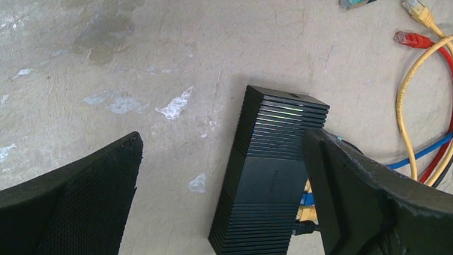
(1) Estimate how much forward motion is left before the fingertips draw level with the red plug located at (409, 38). Measure in centimeters. Number only.
Solution: 16.7
(2) Give me the side offset to the red plug located at (409, 38), measured from the fingertips. Measure in centimeters.
Solution: right by 17.4
